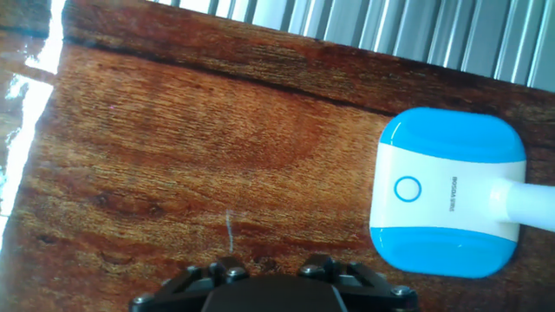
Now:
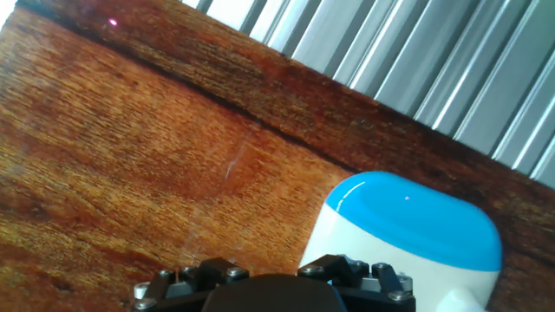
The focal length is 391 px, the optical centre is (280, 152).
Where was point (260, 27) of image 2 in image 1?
[294, 23]
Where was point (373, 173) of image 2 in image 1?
[409, 111]
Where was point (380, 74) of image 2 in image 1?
[393, 36]
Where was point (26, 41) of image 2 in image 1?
[119, 77]
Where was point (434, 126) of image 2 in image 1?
[444, 65]
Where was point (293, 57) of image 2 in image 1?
[325, 39]
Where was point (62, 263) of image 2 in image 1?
[183, 248]
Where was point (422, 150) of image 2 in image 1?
[441, 86]
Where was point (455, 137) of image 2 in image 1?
[462, 69]
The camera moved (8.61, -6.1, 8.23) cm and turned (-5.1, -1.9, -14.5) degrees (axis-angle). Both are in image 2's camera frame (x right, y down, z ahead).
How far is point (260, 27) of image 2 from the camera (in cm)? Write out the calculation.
Same point in image 1: (294, 23)
Lens distortion: small
Corrected for the turn = (294, 23) rotated by (5.1, 1.9, 14.5) degrees = (345, -7)
Shift in x = 345 − 260 = 85 px
Pixels from centre = 345 − 280 = 65 px
Depth = (focal length × move right − pixels from centre × move ahead) ÷ shift = (391 × 8.61 − 65 × 8.23) ÷ 85 = (3366.51 − 534.95) ÷ 85 = 2831.56 ÷ 85 = 33.3 cm
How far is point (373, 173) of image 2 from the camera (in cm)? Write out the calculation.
Same point in image 1: (409, 111)
Lens distortion: small
Corrected for the turn = (409, 111) rotated by (5.1, 1.9, 14.5) degrees = (436, 111)
Shift in x = 436 − 373 = 63 px
Pixels from centre = 436 − 280 = 156 px
Depth = (focal length × move right − pixels from centre × move ahead) ÷ shift = (391 × 8.61 − 156 × 8.23) ÷ 63 = (3366.51 − 1283.88) ÷ 63 = 2082.63 ÷ 63 = 33.1 cm
